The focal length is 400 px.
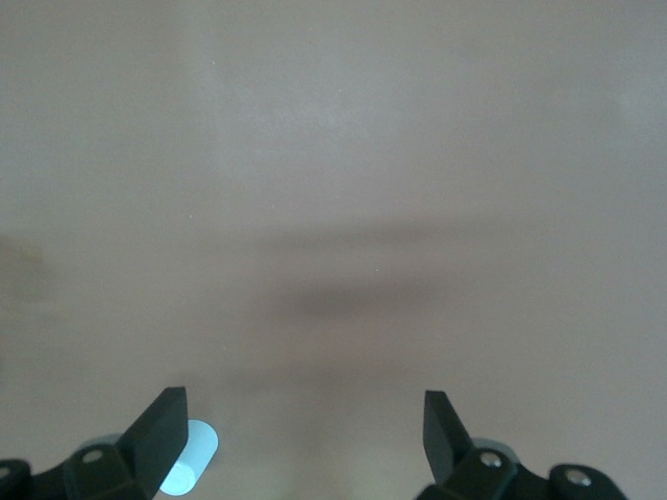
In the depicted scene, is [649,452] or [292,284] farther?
[649,452]

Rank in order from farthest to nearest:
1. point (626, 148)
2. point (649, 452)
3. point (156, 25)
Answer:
point (649, 452)
point (626, 148)
point (156, 25)

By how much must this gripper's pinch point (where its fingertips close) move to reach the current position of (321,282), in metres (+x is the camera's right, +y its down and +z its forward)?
(-0.010, -0.015, 0.416)

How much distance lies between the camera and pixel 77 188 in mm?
547

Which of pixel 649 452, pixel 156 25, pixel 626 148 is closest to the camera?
pixel 156 25

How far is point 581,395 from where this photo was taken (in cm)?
62.0

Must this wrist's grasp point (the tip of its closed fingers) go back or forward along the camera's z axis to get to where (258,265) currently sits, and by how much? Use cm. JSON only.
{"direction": "forward", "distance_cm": 41.0}

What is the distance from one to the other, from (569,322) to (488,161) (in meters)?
0.27

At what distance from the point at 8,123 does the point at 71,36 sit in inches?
5.62

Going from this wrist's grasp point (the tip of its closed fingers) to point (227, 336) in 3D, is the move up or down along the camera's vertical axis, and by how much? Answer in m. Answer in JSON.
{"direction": "down", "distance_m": 0.067}

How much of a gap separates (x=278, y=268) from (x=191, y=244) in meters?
0.13

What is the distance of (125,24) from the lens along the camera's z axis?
1.652ft

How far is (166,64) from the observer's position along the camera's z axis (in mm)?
514

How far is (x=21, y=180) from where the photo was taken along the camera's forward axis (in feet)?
1.78

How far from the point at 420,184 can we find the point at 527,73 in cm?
19.7

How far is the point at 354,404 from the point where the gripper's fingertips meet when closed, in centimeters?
49.4

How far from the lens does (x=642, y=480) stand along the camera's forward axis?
65.4 centimetres

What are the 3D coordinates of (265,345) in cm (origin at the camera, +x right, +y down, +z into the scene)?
(-10.6, 14.0, 60.1)

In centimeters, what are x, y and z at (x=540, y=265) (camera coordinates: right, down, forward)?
(29.3, 1.9, 57.6)

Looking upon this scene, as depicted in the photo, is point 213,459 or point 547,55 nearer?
point 547,55

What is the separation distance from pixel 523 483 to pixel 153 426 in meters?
0.11

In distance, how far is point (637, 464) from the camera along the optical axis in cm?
64.7

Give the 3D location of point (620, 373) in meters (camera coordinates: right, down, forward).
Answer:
(0.436, 0.187, 0.612)

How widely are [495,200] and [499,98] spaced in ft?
0.44

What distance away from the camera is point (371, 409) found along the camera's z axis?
62.5 centimetres

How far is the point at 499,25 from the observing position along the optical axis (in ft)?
1.67

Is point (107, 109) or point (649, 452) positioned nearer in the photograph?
point (107, 109)
